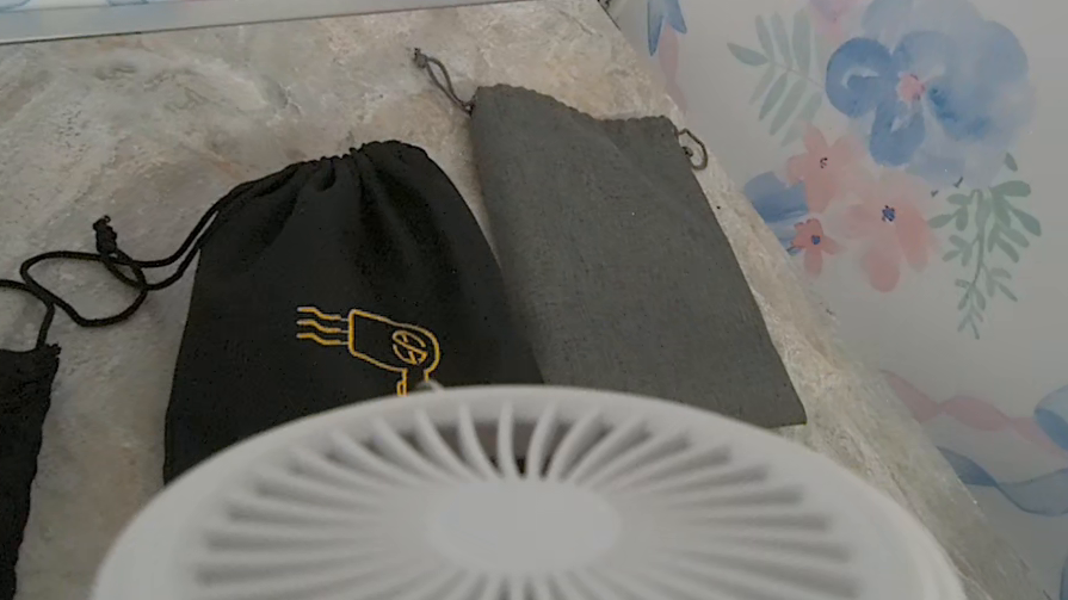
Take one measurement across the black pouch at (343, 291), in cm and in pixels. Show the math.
Real span ≈ 13.9 cm
Opposite edges: (183, 335), (491, 252)
Span in pixels = √((491 - 183)² + (335 - 252)²) = 319 px
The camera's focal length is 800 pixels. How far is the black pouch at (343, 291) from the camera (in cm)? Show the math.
Depth = focal length × real span / span in pixels = 800 × 13.9 / 319 = 34.9 cm
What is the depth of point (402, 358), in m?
0.349
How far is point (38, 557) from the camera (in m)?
0.309
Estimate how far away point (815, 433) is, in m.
0.555
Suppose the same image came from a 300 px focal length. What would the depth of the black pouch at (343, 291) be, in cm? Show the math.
Depth = focal length × real span / span in pixels = 300 × 13.9 / 319 = 13.1 cm
